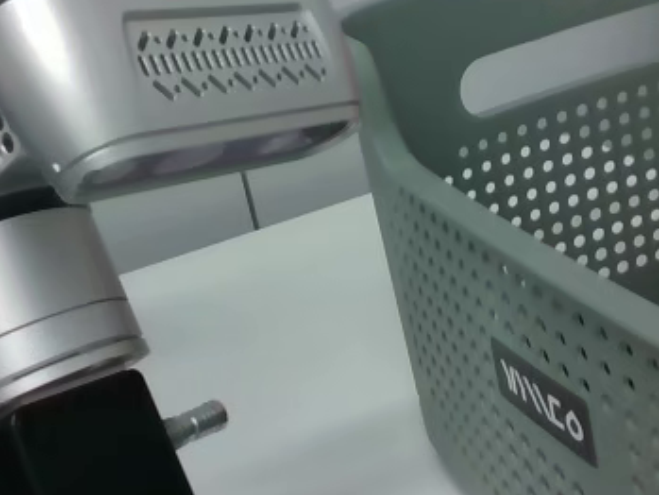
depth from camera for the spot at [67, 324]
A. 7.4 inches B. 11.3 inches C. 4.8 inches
B
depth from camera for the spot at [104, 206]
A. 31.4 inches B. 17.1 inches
A
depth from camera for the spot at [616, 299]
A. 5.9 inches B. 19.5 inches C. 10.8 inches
C
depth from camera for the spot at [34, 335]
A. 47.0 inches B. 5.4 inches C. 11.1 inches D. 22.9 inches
C
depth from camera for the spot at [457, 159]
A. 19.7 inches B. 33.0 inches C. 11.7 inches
A
